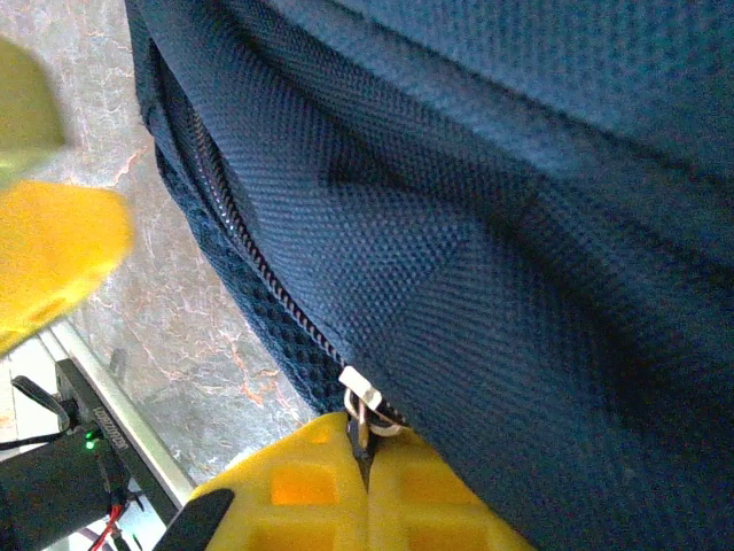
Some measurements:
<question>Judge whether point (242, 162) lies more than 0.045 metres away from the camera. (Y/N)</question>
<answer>Y</answer>
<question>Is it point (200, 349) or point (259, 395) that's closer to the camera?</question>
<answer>point (259, 395)</answer>
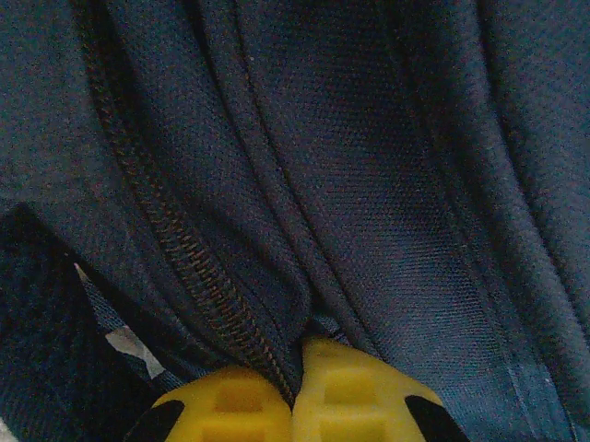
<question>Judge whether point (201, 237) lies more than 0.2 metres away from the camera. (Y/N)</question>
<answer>N</answer>
